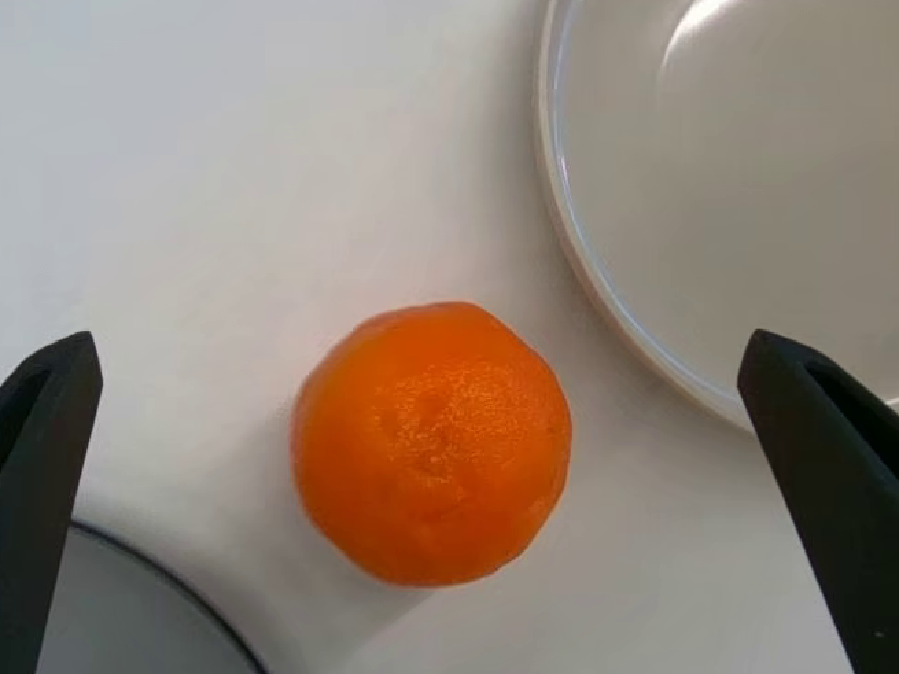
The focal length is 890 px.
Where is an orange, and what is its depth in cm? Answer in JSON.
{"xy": [428, 415], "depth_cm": 20.1}
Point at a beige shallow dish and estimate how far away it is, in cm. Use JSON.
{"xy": [880, 85], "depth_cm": 28.0}
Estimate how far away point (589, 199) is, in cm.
26.9
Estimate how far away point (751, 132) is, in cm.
27.7
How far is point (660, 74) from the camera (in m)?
0.274
